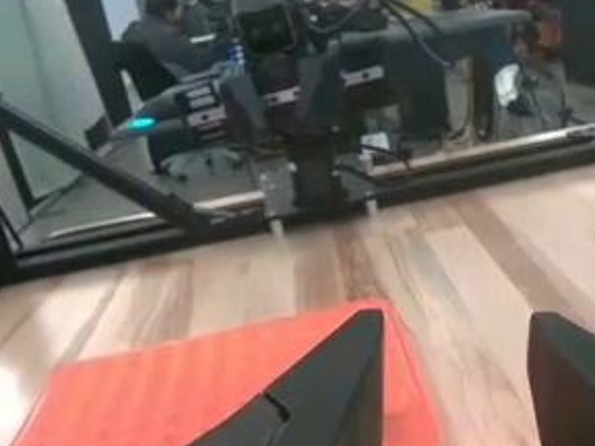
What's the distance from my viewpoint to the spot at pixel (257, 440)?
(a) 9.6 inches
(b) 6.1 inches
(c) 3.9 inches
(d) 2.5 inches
d
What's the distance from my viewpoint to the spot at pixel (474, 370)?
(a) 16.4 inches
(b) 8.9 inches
a
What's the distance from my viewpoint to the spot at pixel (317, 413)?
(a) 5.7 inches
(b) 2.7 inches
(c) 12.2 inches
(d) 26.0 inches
b
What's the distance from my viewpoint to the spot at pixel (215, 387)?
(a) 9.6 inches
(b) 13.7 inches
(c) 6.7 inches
b
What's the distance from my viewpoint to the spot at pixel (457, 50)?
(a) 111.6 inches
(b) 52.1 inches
b
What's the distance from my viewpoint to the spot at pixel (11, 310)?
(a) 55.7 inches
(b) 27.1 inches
b
